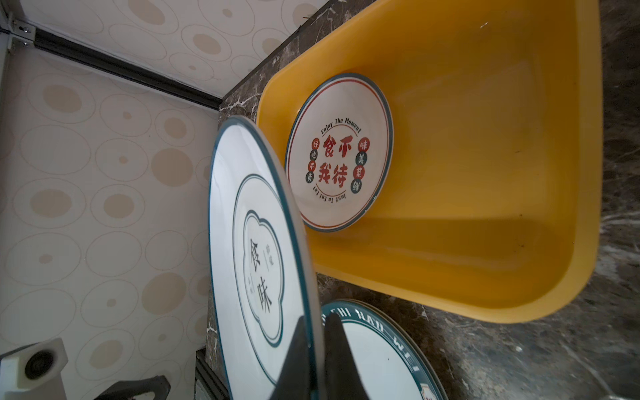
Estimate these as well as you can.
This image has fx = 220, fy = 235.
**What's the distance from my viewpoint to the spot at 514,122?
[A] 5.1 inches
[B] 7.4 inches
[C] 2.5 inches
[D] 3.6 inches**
[B]

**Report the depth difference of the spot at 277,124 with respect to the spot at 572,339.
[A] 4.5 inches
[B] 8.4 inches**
[B]

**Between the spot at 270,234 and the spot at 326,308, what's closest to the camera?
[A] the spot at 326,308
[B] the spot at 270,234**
[B]

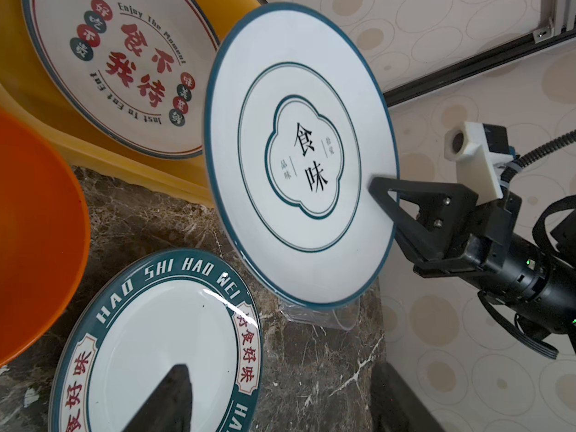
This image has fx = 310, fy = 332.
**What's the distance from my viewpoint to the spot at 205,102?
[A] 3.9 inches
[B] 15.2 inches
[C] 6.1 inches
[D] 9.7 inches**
[C]

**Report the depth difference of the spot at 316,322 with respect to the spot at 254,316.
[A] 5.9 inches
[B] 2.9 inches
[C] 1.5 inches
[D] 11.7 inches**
[A]

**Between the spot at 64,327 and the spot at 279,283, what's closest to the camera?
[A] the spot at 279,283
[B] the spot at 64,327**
[A]

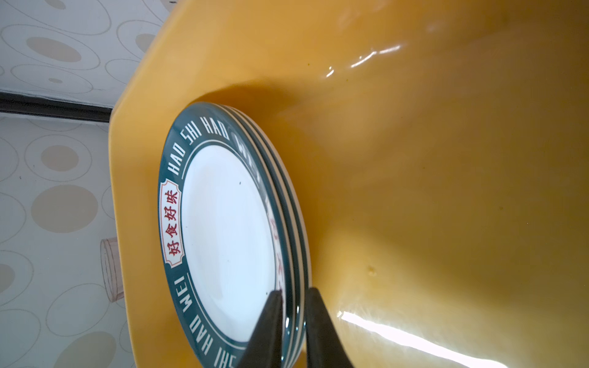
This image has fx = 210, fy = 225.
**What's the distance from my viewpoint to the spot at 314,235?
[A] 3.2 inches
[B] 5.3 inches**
[B]

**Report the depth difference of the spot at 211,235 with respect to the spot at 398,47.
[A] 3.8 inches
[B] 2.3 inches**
[A]

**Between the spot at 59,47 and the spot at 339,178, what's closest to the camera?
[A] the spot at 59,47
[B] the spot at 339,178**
[B]

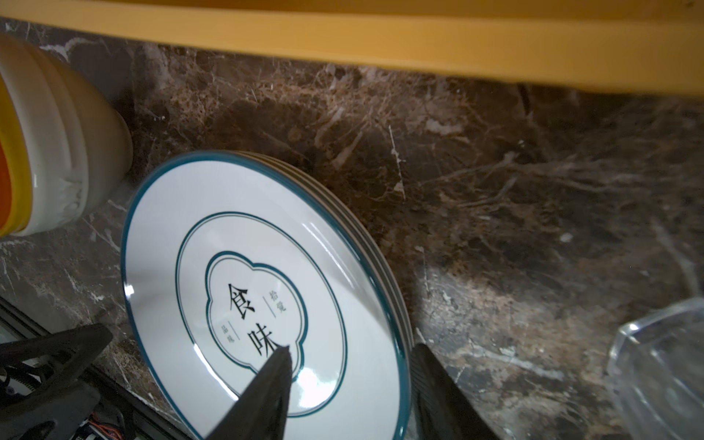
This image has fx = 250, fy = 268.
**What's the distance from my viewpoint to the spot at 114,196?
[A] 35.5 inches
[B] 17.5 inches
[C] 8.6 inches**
[C]

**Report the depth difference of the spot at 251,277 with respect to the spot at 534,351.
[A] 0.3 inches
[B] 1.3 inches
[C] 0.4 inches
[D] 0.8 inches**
[B]

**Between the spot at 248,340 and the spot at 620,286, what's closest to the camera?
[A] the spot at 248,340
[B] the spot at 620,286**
[B]

